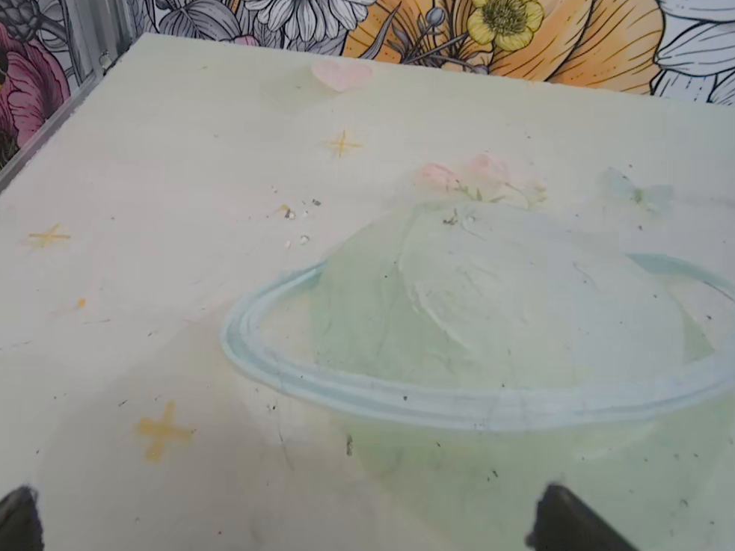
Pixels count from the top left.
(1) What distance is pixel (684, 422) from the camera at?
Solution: 9.8 inches from the camera.
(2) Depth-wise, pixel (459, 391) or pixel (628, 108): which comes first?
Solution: The nearer one is pixel (459, 391).
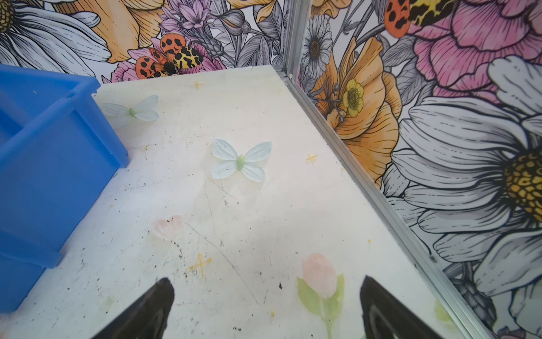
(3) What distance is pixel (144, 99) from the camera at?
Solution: 15.5 inches from the camera.
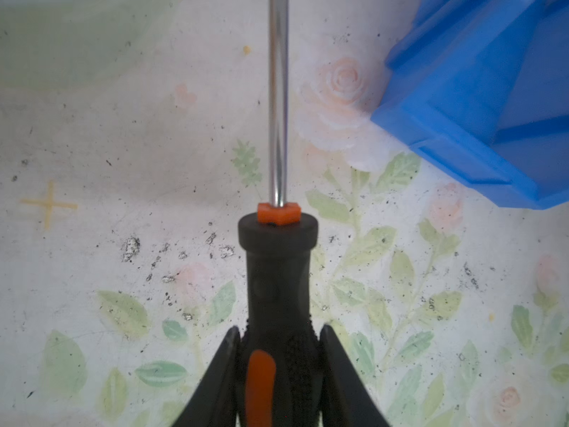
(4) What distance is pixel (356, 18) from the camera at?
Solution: 8.1 inches from the camera.
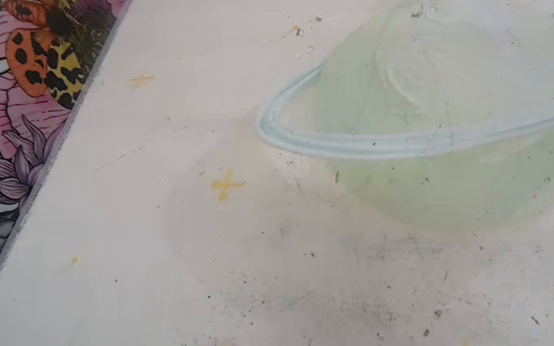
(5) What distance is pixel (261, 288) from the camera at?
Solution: 9.9 inches from the camera.
